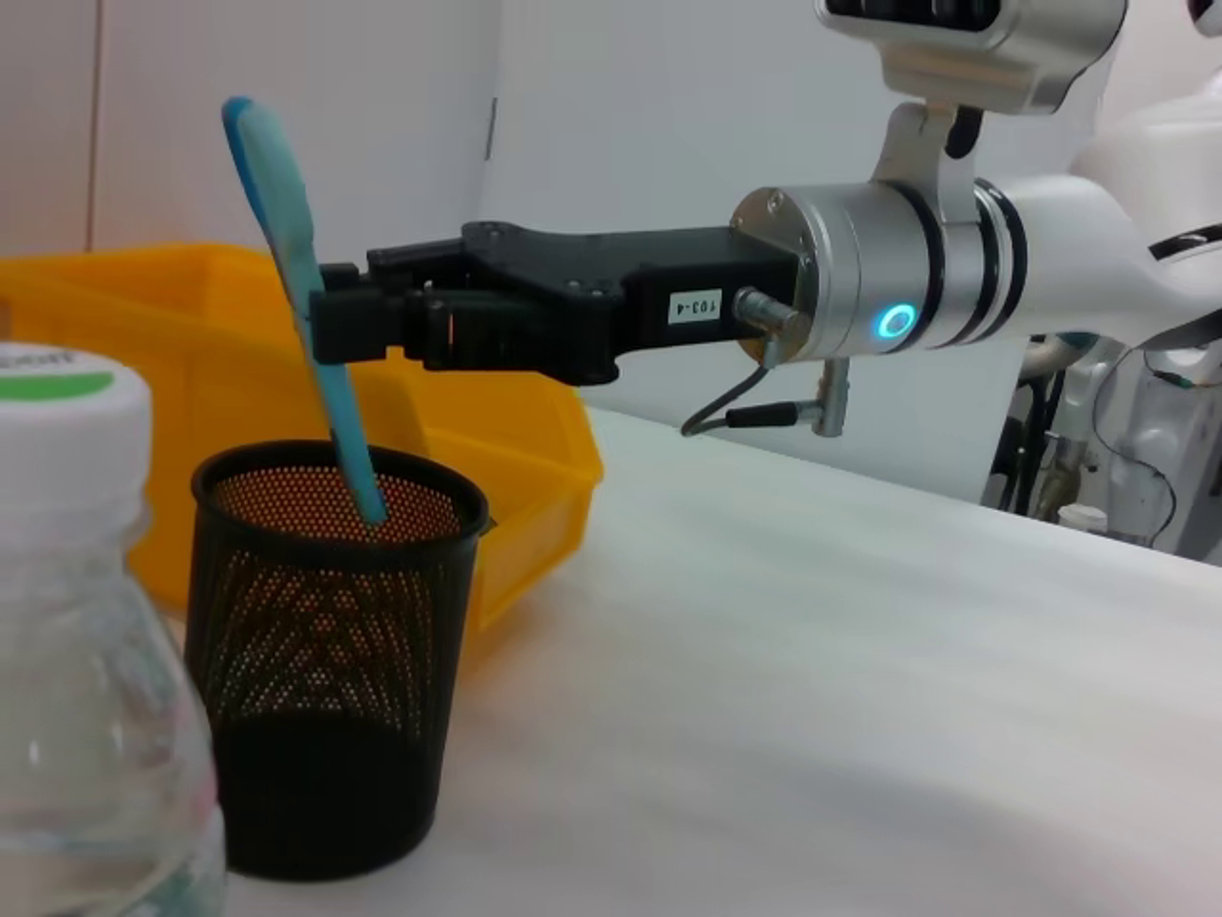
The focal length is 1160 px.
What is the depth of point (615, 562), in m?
0.589
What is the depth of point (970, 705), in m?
0.506
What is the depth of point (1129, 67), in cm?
228.3
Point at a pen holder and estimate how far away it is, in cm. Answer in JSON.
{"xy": [325, 619], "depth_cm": 30.5}
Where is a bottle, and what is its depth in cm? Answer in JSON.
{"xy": [111, 831], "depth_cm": 15.2}
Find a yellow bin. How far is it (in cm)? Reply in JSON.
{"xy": [520, 425], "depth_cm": 52.7}
